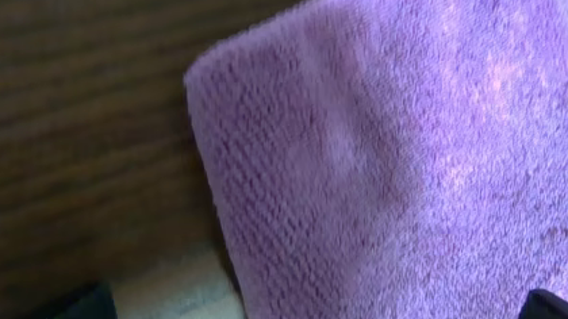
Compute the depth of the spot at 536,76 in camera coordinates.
144 millimeters
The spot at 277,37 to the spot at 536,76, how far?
93 millimeters
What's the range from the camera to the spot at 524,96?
142 millimeters
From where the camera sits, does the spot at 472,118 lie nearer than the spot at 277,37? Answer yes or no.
no
